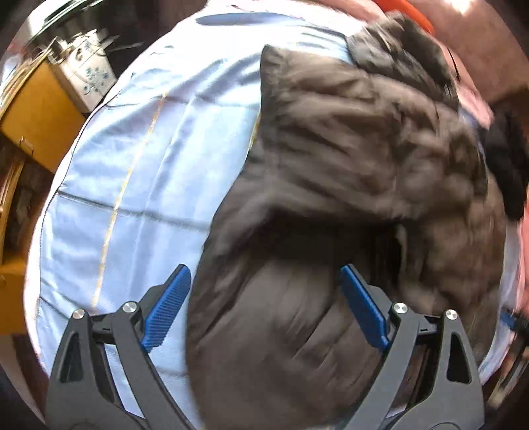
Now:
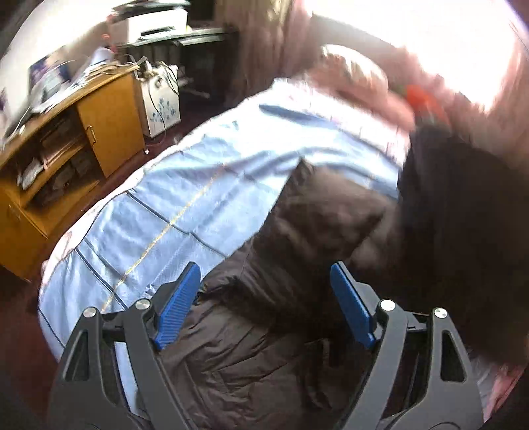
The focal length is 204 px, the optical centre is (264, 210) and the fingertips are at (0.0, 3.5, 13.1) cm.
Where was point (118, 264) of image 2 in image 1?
[80, 295]
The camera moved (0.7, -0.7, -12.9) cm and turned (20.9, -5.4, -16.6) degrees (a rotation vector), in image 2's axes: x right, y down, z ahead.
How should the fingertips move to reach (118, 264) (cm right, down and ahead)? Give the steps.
In image 1: (80, 295)
Lens distortion: too large to triangulate
Depth ≈ 25.1 cm
Right of the camera ≈ -23.0 cm
Down from the camera ≈ 8.5 cm
From the fingertips = (right, down, depth) − fingertips = (-23.0, 8.5, 25.1) − (0.0, 3.5, 13.1) = (-23.0, 5.0, 12.0) cm
If I closed now, would that point be between the fingertips? no
